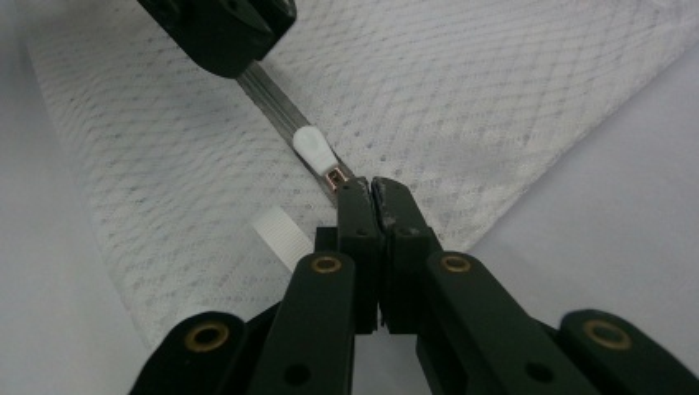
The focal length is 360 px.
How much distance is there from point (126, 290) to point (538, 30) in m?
0.167

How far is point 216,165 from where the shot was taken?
11.9cm

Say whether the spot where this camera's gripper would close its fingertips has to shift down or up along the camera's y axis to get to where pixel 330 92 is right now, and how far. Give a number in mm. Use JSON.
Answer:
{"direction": "up", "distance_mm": 48}

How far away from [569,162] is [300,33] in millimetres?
120

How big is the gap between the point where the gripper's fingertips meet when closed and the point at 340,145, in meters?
0.028

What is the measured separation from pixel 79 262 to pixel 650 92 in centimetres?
20.7

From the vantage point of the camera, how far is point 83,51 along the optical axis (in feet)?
0.570

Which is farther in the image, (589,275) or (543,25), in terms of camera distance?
(543,25)

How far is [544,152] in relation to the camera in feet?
0.374

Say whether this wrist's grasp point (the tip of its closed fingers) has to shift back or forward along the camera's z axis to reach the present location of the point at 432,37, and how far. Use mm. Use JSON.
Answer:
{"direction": "forward", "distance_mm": 33}

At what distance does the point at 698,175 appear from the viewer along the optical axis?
10.4 centimetres

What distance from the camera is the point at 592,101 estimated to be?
0.119 meters

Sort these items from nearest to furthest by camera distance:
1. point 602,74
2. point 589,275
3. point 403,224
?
1. point 403,224
2. point 589,275
3. point 602,74

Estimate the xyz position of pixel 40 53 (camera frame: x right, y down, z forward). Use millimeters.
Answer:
(-156, -73, 180)

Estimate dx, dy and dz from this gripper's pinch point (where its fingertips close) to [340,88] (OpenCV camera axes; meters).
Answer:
(-0.012, -0.050, 0.029)

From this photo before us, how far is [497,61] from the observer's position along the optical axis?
0.134 m

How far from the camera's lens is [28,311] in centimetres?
12.7

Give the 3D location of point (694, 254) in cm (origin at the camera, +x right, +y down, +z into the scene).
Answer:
(9.2, 1.5, 9.5)

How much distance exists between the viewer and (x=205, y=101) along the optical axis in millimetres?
140

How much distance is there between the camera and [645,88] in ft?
0.388

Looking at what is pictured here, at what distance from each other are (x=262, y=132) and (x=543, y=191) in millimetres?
95

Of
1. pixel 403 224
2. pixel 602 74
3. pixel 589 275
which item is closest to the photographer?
pixel 403 224

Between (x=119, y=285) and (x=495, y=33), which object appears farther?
(x=495, y=33)

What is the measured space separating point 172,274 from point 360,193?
5.9cm

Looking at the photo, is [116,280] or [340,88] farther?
[340,88]

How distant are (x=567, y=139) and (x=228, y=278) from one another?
0.369ft

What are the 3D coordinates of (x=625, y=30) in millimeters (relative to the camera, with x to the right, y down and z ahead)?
(100, -61, 129)
